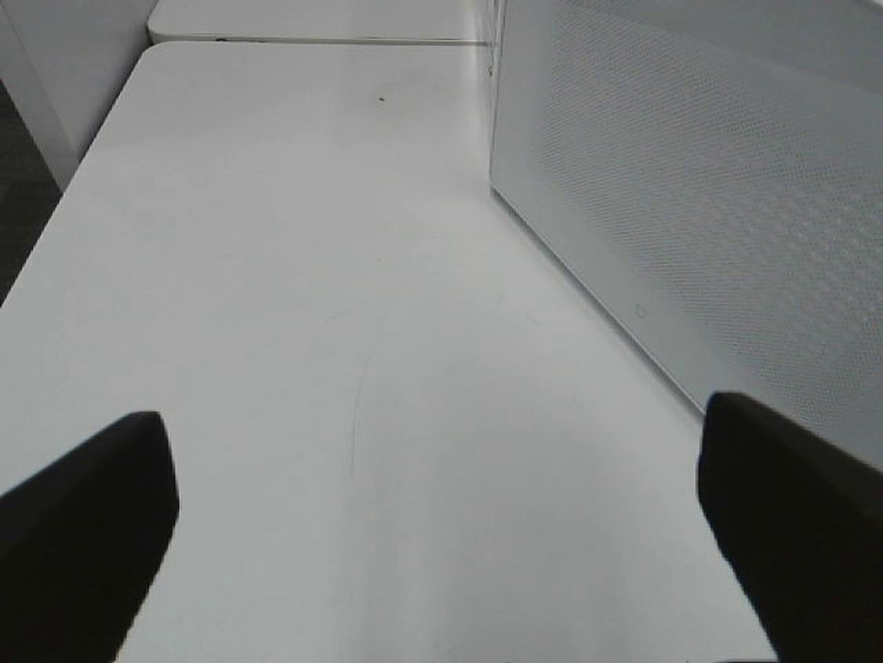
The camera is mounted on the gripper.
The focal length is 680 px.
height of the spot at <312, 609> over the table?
It's 0.0 cm up.

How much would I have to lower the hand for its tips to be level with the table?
The tips are 24.9 cm up.

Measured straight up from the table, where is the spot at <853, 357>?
It's 12.1 cm up.

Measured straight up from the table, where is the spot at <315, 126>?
Its height is 0.0 cm.

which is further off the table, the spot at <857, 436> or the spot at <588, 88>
It's the spot at <588, 88>.

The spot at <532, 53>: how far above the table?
Its height is 14.1 cm.

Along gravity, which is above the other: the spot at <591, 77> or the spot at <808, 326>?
It's the spot at <591, 77>.

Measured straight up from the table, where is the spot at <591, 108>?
Its height is 13.6 cm.

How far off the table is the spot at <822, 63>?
It's 22.4 cm up.

